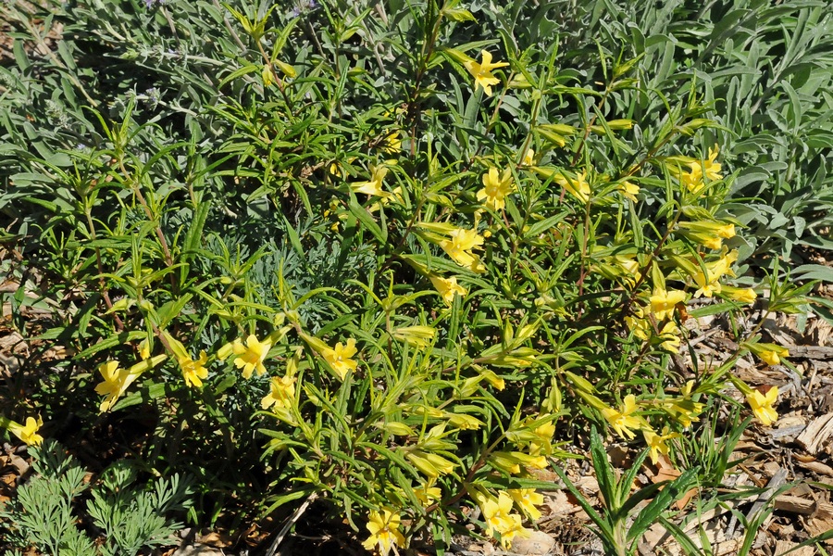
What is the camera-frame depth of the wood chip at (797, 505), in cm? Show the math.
Opposite edges: (774, 501), (815, 508)
Physical span parallel to the image plane ≈ 16.8 cm
Span in pixels = √((815 − 774)² + (508 − 501)²) = 42 px
Focal length ≈ 760 px
Distance from the camera = focal length × physical span ÷ span in pixels = 760 × 16.8 ÷ 42 = 304.0 cm
